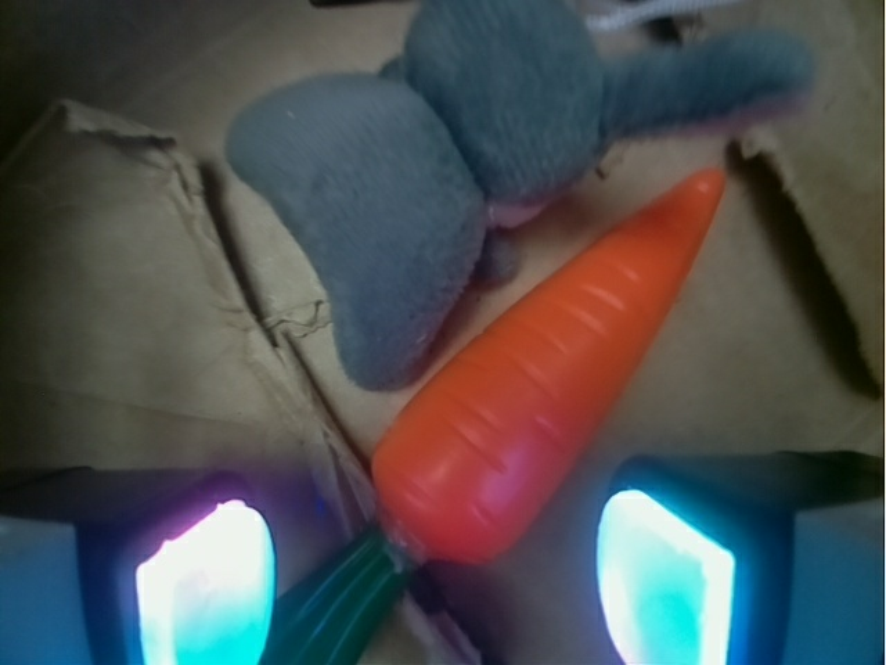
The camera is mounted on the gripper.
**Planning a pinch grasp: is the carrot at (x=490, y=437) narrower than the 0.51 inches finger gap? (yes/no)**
No.

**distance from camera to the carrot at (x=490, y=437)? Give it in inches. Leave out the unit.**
2.8

